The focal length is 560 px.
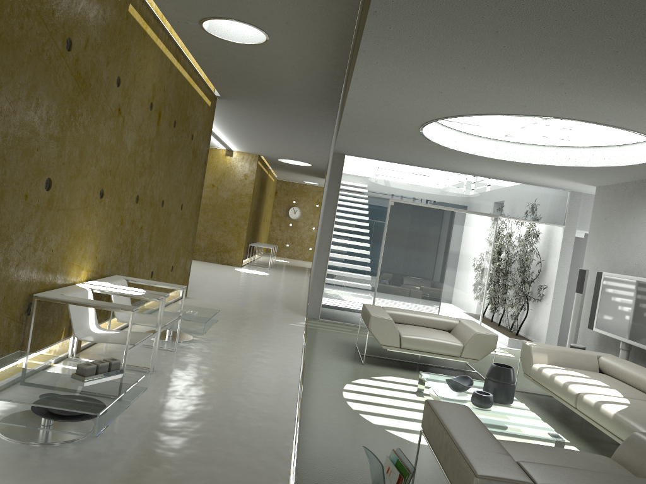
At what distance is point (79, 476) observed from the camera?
2852 mm

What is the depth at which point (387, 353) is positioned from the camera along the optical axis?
7199 mm

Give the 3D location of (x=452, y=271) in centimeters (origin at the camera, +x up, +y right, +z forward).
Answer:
(-47, 210, 905)

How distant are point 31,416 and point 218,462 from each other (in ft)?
3.47

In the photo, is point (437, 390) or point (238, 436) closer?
point (238, 436)

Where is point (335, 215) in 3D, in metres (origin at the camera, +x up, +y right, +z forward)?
(0.42, 0.21, 9.03)

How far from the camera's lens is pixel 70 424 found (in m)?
3.03

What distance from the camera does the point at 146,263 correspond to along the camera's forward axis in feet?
21.8

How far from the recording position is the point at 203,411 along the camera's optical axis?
4.05 metres

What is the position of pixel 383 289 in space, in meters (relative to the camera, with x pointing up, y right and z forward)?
(-0.77, 0.98, 9.03)

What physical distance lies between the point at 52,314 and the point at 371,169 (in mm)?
5749

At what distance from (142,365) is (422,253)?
207 inches

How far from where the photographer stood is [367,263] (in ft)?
29.7

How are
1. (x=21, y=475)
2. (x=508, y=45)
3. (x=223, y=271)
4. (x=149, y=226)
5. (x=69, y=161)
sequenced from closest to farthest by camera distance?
(x=21, y=475) < (x=508, y=45) < (x=69, y=161) < (x=149, y=226) < (x=223, y=271)

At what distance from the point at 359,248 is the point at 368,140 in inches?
87.5

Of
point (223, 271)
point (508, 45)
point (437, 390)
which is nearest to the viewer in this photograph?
point (508, 45)

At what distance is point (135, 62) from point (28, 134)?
197 centimetres

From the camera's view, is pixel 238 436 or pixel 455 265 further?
pixel 455 265

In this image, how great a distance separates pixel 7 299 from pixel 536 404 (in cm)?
493

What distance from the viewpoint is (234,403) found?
4.34 m

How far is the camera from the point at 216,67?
7221 millimetres

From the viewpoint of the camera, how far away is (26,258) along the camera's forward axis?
12.6 feet

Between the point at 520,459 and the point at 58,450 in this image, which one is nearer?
the point at 520,459
